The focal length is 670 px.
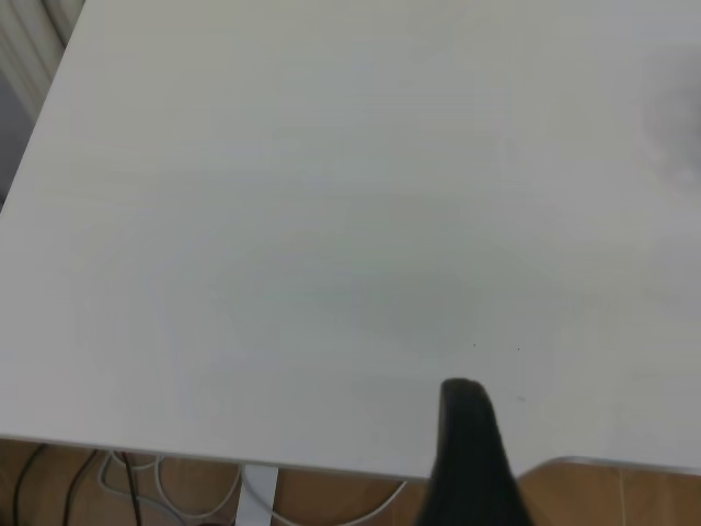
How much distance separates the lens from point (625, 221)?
538 mm

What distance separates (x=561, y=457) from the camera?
1.509ft

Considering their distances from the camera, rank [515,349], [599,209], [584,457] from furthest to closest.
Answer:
[599,209], [515,349], [584,457]

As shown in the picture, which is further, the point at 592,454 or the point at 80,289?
the point at 80,289

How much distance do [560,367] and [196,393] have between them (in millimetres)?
262

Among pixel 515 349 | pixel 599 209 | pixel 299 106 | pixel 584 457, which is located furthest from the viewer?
pixel 299 106

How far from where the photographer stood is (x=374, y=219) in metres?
0.542

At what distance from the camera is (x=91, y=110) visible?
23.35 inches

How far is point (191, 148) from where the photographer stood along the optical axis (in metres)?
0.574

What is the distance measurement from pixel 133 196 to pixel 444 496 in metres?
0.513

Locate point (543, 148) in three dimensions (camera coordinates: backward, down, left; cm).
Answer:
(-56.9, -10.4, -15.7)

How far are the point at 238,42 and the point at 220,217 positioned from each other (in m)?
0.187

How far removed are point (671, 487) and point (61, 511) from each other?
103.6 cm

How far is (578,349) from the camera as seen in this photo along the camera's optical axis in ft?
1.615

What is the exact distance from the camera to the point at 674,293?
1.674ft

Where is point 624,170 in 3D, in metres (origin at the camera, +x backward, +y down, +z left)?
(-0.559, -0.083, -0.221)

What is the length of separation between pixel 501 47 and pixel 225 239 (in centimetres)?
30.9

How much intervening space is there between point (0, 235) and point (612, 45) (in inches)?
21.73

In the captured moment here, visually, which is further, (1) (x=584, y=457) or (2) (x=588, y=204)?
(2) (x=588, y=204)

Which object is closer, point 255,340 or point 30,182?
point 255,340

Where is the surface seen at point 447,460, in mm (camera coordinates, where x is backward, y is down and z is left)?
(-99, 28, -13)

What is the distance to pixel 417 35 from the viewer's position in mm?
626

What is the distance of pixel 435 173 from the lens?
56.0 centimetres
